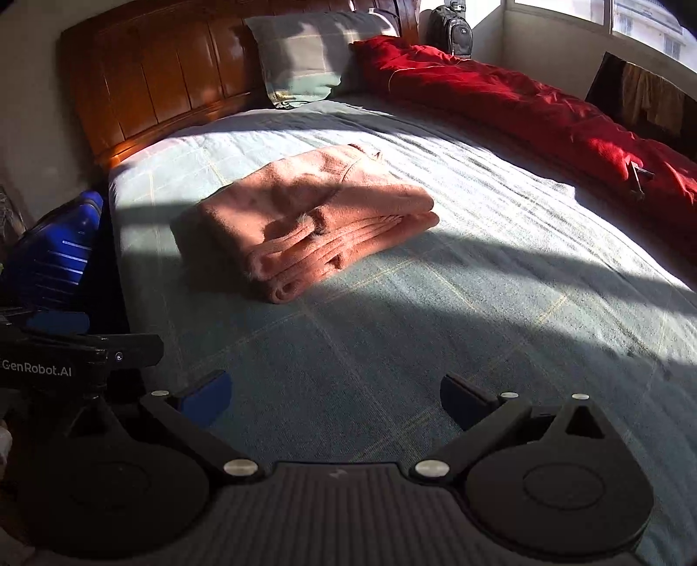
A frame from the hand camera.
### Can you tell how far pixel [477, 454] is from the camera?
5.9 cm

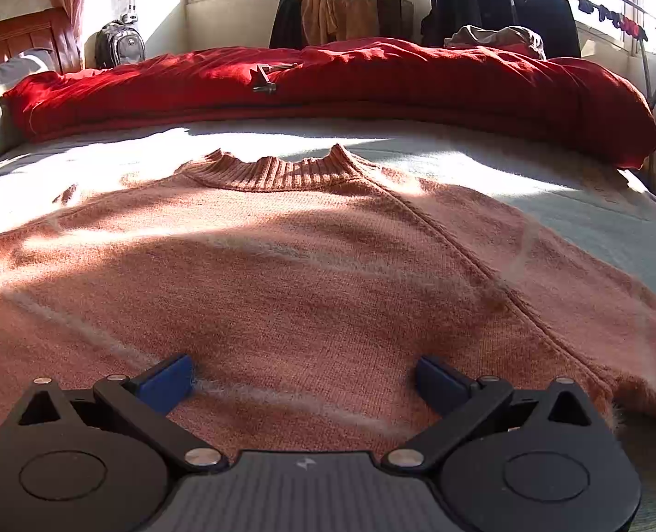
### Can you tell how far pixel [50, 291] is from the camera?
16.5 cm

